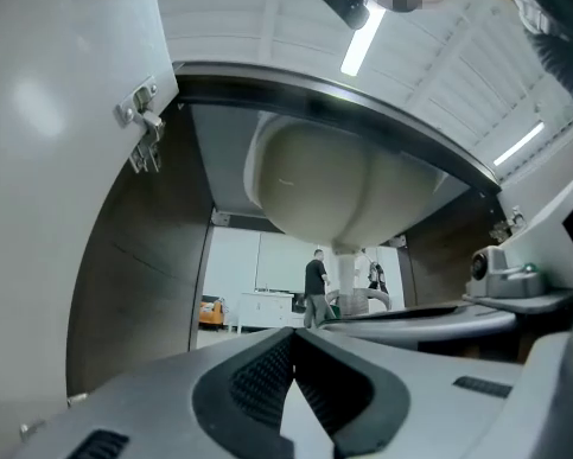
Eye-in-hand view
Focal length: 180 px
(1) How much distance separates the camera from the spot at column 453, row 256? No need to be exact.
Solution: 43 centimetres.
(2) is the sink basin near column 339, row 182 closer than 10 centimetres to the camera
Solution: Nope.
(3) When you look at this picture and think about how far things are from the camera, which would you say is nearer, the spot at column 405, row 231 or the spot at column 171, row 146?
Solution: The spot at column 171, row 146.
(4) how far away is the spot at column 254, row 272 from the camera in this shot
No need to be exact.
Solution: 398 centimetres.
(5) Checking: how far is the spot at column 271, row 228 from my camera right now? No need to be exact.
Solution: 62 centimetres.
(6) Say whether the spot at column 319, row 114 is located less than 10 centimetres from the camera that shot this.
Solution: Nope.
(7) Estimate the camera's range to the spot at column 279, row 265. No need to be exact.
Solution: 422 centimetres.
